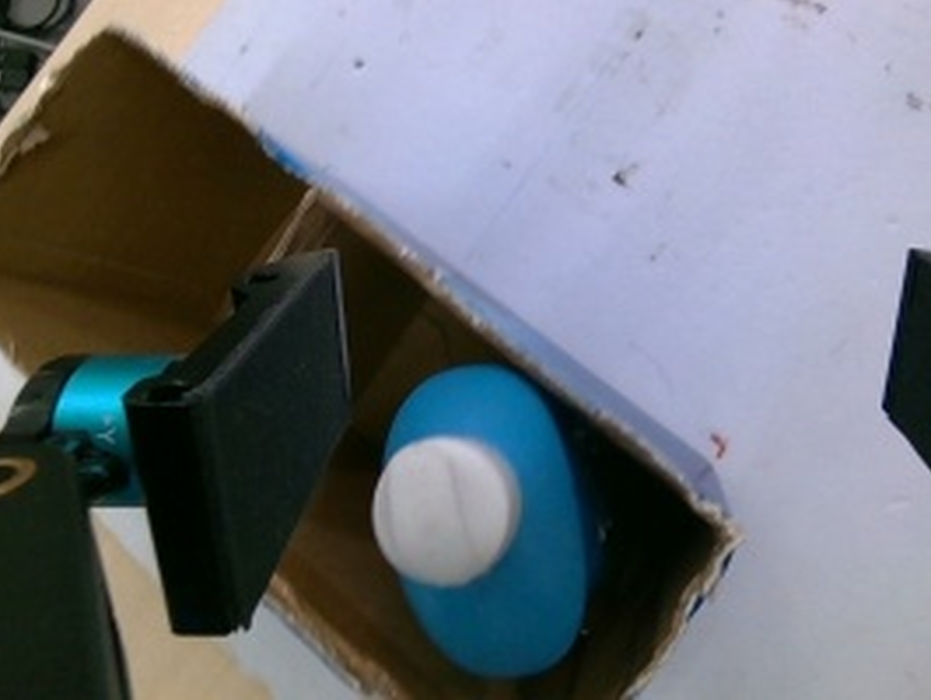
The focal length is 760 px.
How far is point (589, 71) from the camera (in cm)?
38.8
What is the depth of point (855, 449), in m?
0.345
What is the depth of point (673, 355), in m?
0.362
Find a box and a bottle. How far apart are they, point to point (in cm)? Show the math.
Box: pixel (110, 229), depth ~ 29.6 cm
Bottle: pixel (491, 561), depth ~ 17.2 cm
Difference in the image plane ~ 18.1 cm
Depth difference = 29.6 - 17.2 = 12.4 cm
Straight-line distance = sqrt(difference in the image plane**2 + depth difference**2) = sqrt(18.1**2 + 12.4**2) = 21.9 cm
